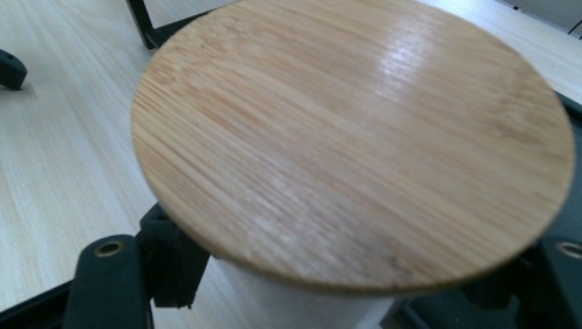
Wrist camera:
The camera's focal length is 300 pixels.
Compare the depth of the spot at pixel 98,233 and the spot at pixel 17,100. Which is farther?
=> spot at pixel 17,100
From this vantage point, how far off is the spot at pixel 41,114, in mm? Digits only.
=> 197
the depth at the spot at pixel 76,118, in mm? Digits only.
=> 196
